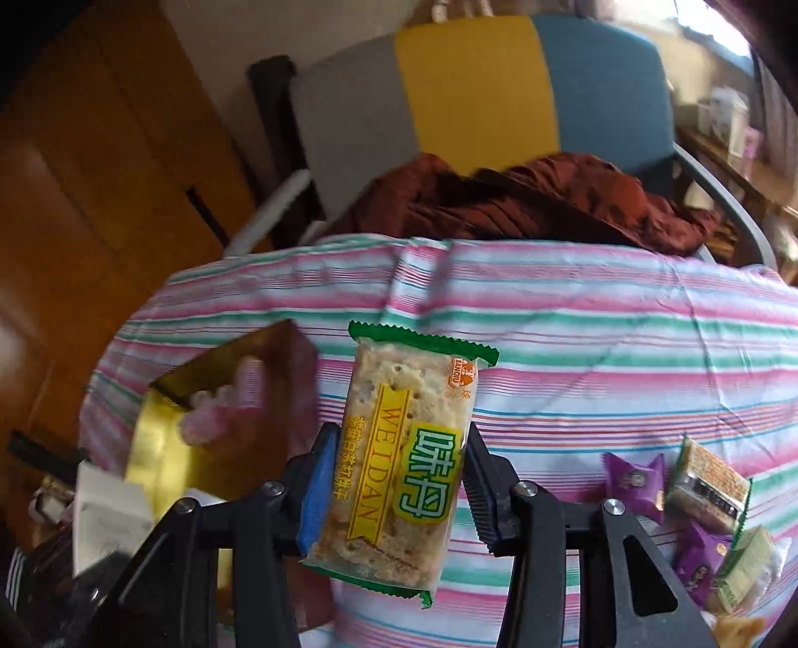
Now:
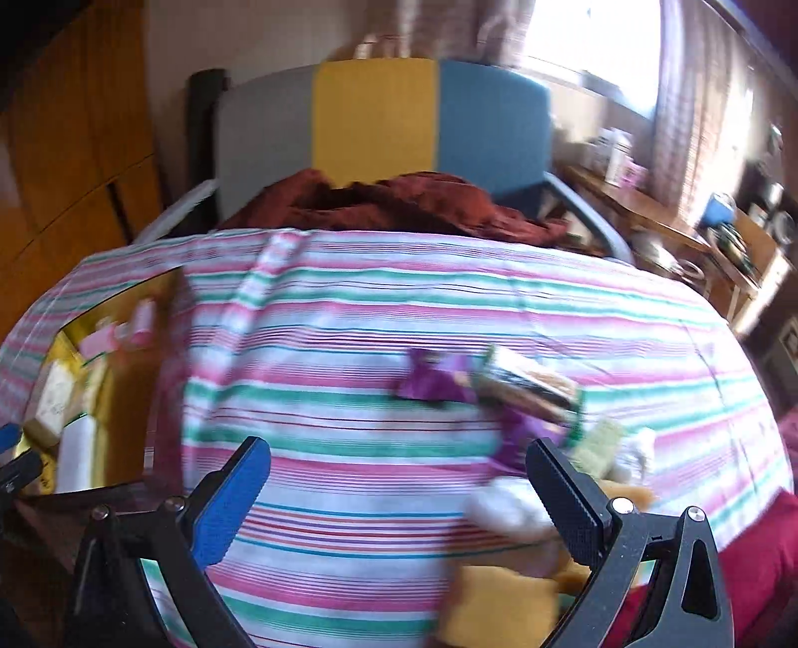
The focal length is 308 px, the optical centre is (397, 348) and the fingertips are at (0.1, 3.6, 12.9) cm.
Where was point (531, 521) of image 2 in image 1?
out of view
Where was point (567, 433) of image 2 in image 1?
[729, 550]
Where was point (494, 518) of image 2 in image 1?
out of view
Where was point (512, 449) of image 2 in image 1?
[683, 578]
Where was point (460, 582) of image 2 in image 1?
out of view
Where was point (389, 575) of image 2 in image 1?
out of view
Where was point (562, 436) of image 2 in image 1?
[725, 556]
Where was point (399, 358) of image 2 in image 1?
[593, 458]
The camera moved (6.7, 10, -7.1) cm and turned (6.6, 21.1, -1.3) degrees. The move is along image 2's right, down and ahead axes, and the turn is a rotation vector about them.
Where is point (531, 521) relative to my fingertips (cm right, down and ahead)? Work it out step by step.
Same point in image 1: out of view, so can't triangulate
Depth by eye ≈ 15.3 cm
Right of the camera ≈ 8.2 cm
Down from the camera ≈ 10.5 cm
From the fingertips = (right, down, depth) − fingertips = (8.2, 10.5, 15.3) − (0.1, 3.6, 12.9) = (8.1, 6.9, 2.4) cm
Would the fingertips close on that exact spot? no
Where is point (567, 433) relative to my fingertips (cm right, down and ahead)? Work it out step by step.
Same point in image 1: (729, 550)
Lens distortion: too large to triangulate
Depth by eye ≈ 21.7 cm
Right of the camera ≈ 13.9 cm
Down from the camera ≈ 7.0 cm
From the fingertips = (right, down, depth) − fingertips = (13.9, 7.0, 21.7) − (0.1, 3.6, 12.9) = (13.8, 3.4, 8.8) cm
Would the fingertips close on that exact spot? no
